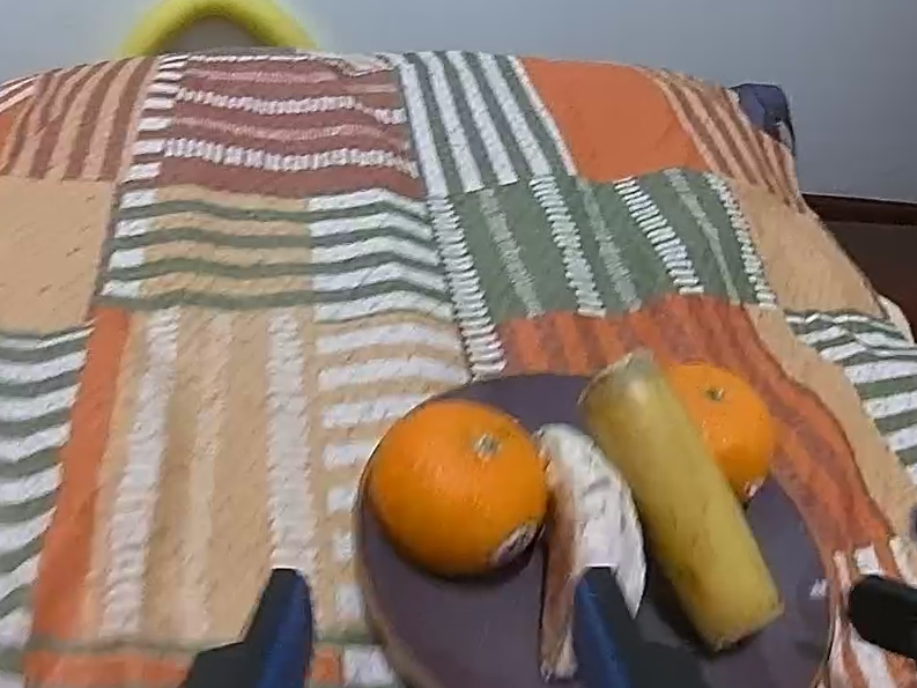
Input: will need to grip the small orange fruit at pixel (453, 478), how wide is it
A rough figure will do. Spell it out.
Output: Two inches.
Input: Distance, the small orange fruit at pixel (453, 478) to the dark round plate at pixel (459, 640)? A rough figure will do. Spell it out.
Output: Two inches.
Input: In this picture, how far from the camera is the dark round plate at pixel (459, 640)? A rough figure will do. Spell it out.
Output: Nine inches.
